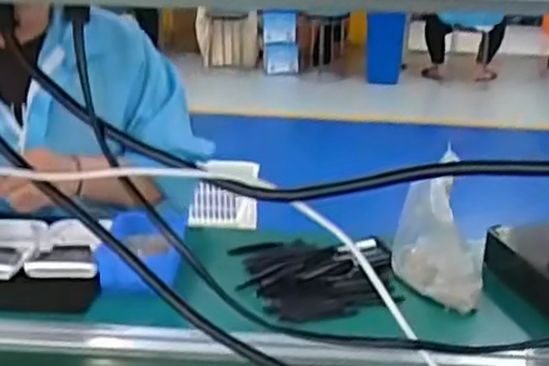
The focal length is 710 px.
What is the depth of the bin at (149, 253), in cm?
95.5
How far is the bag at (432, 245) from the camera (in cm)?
89.0
